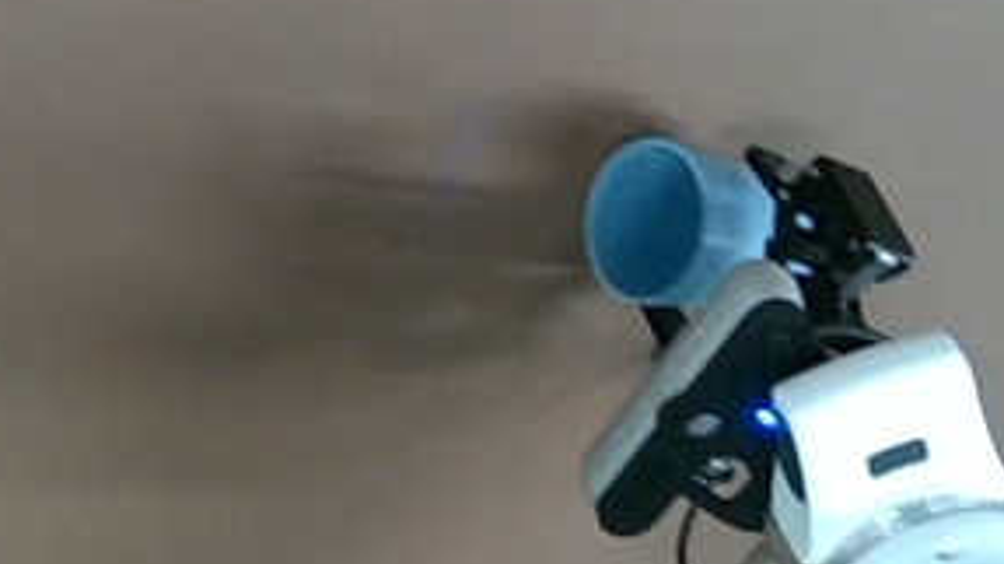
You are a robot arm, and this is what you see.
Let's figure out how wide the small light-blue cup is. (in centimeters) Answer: 8.3
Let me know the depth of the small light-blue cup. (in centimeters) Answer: 61.2
